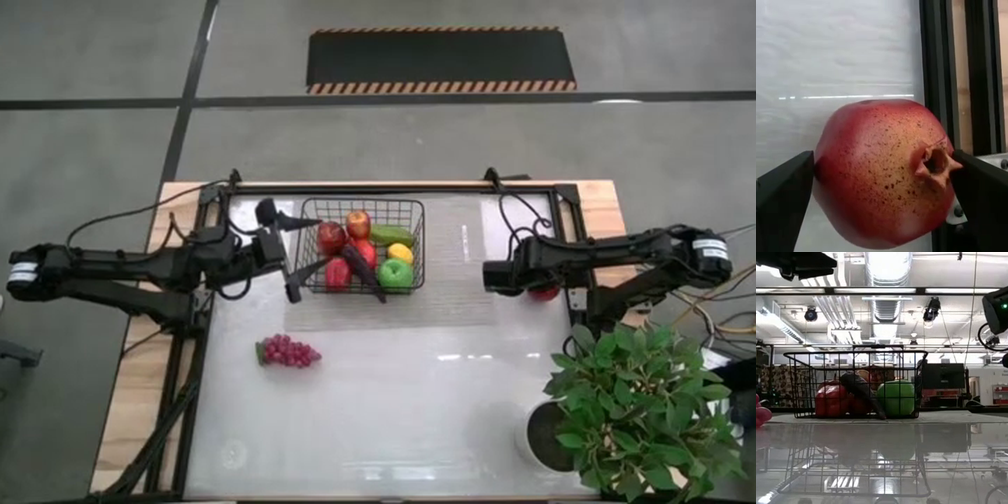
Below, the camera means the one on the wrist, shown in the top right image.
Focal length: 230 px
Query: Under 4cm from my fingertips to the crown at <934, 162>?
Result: yes
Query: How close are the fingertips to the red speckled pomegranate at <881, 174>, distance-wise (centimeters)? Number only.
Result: 1.6
